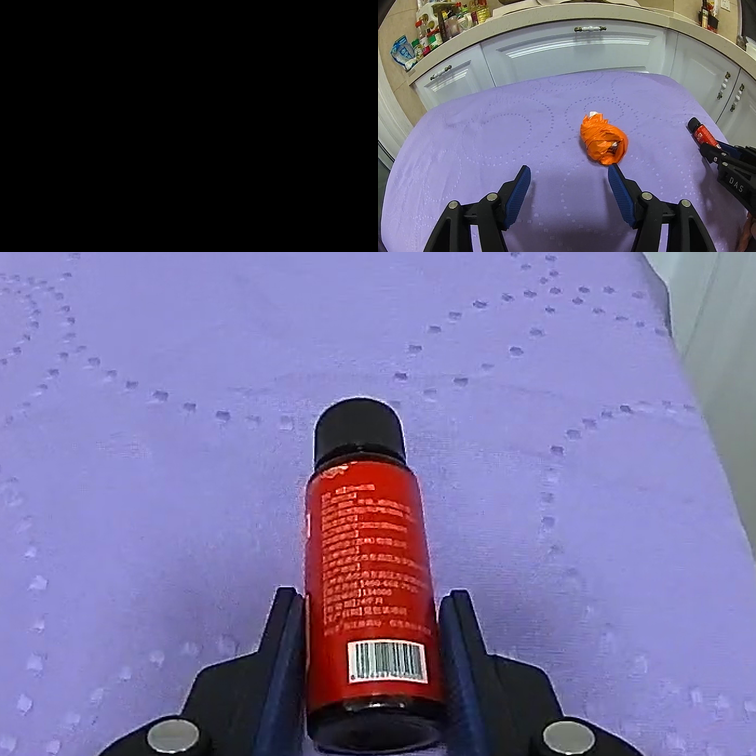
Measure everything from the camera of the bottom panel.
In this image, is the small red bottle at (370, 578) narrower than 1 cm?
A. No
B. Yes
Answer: A
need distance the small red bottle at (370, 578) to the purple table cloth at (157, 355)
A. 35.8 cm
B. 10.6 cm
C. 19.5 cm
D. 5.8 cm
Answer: B
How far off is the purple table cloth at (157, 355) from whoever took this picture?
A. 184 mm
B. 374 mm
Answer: A
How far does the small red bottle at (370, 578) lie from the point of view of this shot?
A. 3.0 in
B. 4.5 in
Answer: B
